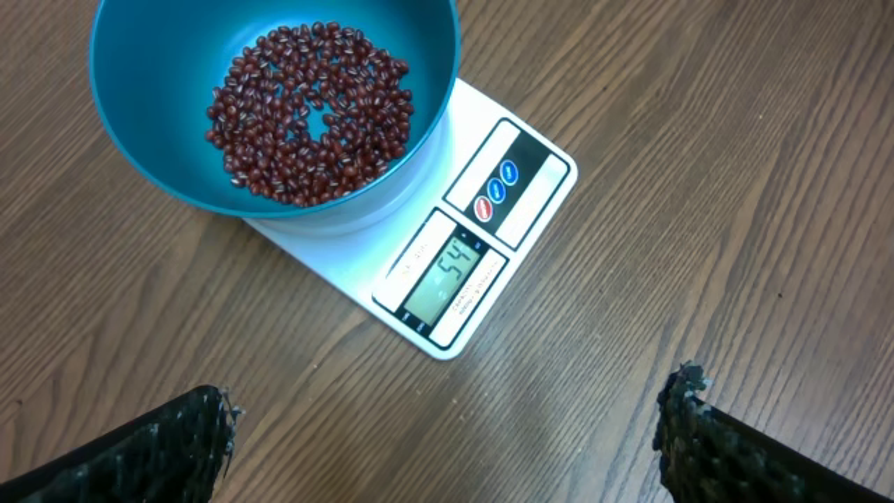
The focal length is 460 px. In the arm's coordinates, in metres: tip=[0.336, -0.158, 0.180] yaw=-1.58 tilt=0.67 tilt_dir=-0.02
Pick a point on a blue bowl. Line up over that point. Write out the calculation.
Blue bowl: pixel (165, 42)
Where the gripper would land: (444, 371)
Gap right in the picture ≈ -0.148 m
Gap up in the picture ≈ 0.169 m
Picture right, in the arm's axes = (cos(yaw), sin(yaw)) = (cos(-1.58), sin(-1.58)) = (-0.009, -1.000)
Picture up, in the arm's axes = (-sin(yaw), cos(yaw)) = (1.000, -0.009)
Move = gap right × picture right + gap up × picture up = -0.148 × (-0.009, -1.000) + 0.169 × (1.000, -0.009) = (0.170, 0.146) m
Target = tip + move = (0.336, -0.158) + (0.170, 0.146) = (0.506, -0.012) m
Length of the move = √(0.170² + 0.146²) = 0.224 m
Lined up before moving (within 0.02 m)? 0.224 ≥ 0.02, so no
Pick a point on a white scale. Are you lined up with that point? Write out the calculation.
White scale: pixel (421, 246)
Where the gripper would land: (444, 371)
Gap right in the picture ≈ -0.014 m
Gap up in the picture ≈ 0.073 m
Picture right, in the arm's axes = (cos(yaw), sin(yaw)) = (cos(-1.58), sin(-1.58)) = (-0.009, -1.000)
Picture up, in the arm's axes = (-sin(yaw), cos(yaw)) = (1.000, -0.009)
Move = gap right × picture right + gap up × picture up = -0.014 × (-0.009, -1.000) + 0.073 × (1.000, -0.009) = (0.073, 0.013) m
Target = tip + move = (0.336, -0.158) + (0.073, 0.013) = (0.409, -0.145) m
Length of the move = √(0.073² + 0.013²) = 0.074 m
Lined up (within 0.02 m)? 0.074 ≥ 0.02, so no
